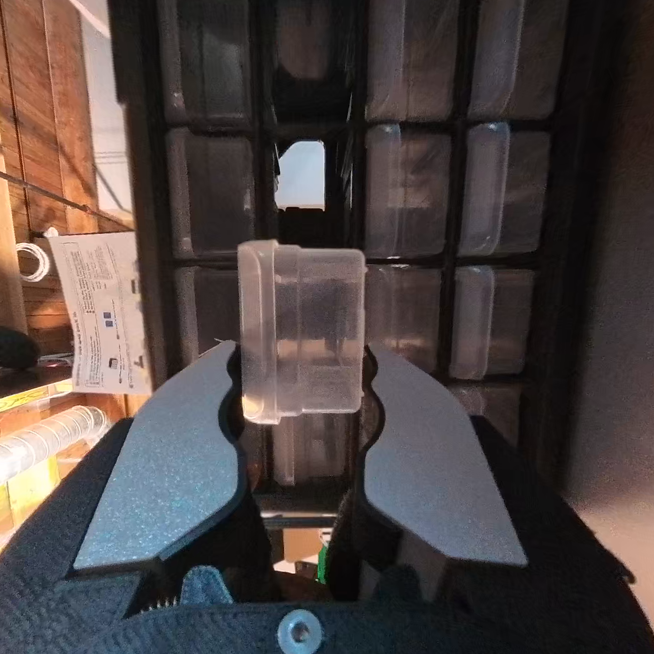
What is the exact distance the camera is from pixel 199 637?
43 mm

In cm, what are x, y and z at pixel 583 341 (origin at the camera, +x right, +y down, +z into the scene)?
(12.3, 1.0, 19.2)

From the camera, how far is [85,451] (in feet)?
11.926

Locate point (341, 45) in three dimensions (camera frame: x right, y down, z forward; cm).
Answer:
(0.5, -12.4, 19.0)

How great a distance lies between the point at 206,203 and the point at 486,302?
14.1 cm

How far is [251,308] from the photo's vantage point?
112mm

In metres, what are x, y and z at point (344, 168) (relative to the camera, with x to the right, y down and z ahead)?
(0.007, -0.074, 0.196)

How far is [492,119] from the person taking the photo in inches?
7.31

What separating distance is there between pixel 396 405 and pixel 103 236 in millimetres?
686

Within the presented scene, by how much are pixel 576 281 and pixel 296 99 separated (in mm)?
156

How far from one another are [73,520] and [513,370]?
200 millimetres

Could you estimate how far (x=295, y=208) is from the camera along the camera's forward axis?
19.6cm

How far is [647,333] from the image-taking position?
0.517 ft

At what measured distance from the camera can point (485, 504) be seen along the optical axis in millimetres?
69

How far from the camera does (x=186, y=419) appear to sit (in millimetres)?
87

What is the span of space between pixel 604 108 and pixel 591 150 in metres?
0.017

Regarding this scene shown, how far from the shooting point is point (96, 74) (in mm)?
4414
